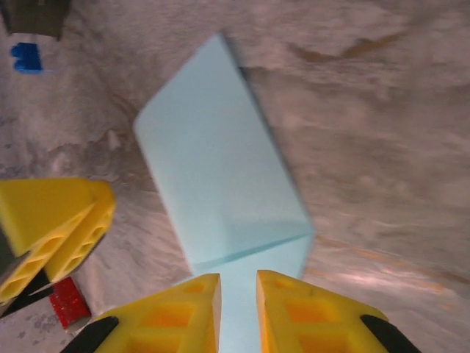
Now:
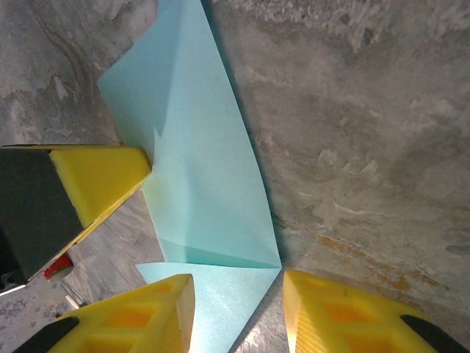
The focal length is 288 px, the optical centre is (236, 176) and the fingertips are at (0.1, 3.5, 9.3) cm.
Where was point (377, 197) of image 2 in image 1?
[411, 211]
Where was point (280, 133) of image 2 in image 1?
[324, 165]
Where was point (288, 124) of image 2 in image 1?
[330, 158]
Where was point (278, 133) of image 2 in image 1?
[322, 165]
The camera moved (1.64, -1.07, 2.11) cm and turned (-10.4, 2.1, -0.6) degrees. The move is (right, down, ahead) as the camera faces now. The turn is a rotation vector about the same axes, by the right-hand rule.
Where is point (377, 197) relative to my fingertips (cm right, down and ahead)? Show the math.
In image 1: (411, 211)
Lens distortion: small
Without the rotation = (411, 211) rotated by (10.4, -2.1, 0.6) degrees = (396, 160)
Disparity in y = 160 - 197 = -37 px
Pixels from centre = 160 - 176 = -16 px
Depth = (focal length · move down - pixels from centre · move ahead) / disparity = (288 · (-1.07) - (-16) · 2.11) / (-37) = (-308.16 - (-33.76)) / (-37) = -274.4 / (-37) = 7.4 cm
Right of the camera = (x - centre x) · depth / focal length = (377 - 236) · 7.4 / 288 = 3.6 cm
Down from the camera = (y - centre y) · depth / focal length = (197 - 176) · 7.4 / 288 = 0.5 cm
Offset = (right, down, depth) - fingertips = (3.6, 0.5, 7.4) - (0.1, 3.5, 9.3) = (3.5, -3.0, -1.9) cm
Is that point where the fingertips would close? no
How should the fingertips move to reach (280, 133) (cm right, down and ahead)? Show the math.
In image 1: (324, 165)
Lens distortion: small
Without the rotation = (324, 165) rotated by (10.4, -2.1, 0.6) degrees = (315, 113)
Disparity in x = 315 - 280 = 35 px
Pixels from centre = 315 - 236 = 79 px
Depth = (focal length · move right - pixels from centre · move ahead) / disparity = (288 · 1.64 - 79 · 2.11) / 35 = (472.32 - 166.69) / 35 = 305.63 / 35 = 8.7 cm
Right of the camera = (x - centre x) · depth / focal length = (280 - 236) · 8.7 / 288 = 1.3 cm
Down from the camera = (y - centre y) · depth / focal length = (133 - 176) · 8.7 / 288 = -1.3 cm
Offset = (right, down, depth) - fingertips = (1.3, -1.3, 8.7) - (0.1, 3.5, 9.3) = (1.2, -4.8, -0.6) cm
Is that point where the fingertips would close? no
